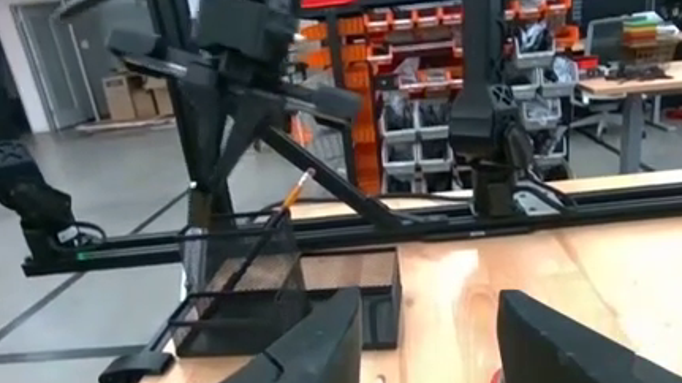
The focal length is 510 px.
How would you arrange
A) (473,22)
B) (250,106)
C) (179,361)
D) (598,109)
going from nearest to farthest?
(250,106) → (179,361) → (473,22) → (598,109)

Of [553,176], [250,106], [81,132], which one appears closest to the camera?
[250,106]

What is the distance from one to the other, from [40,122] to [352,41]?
4549 mm

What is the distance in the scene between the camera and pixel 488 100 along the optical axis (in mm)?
596

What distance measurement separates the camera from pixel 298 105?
39.2 cm

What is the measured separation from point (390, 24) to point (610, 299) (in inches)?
79.95

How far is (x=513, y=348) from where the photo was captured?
0.090 m

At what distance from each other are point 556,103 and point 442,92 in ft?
1.572

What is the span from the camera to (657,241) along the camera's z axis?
1.812 feet

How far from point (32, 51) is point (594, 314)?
631.8 centimetres

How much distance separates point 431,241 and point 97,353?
1.930 meters

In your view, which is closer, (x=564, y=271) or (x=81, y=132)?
(x=564, y=271)

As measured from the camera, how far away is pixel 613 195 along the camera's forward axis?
64.8 cm

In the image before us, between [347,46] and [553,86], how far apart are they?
1.006 m

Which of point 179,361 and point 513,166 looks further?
point 513,166

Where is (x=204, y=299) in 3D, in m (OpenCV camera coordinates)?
(-0.138, 0.111, 0.527)

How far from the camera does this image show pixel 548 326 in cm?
8.0

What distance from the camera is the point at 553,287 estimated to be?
495 mm

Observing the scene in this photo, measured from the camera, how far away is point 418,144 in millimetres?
2250

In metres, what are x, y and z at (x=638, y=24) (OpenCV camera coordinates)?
(1.461, -0.820, 2.439)

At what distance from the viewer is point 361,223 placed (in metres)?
0.682

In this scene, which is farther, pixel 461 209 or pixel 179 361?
pixel 461 209

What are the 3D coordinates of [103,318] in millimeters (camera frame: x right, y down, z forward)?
(-1089, 590, 2404)
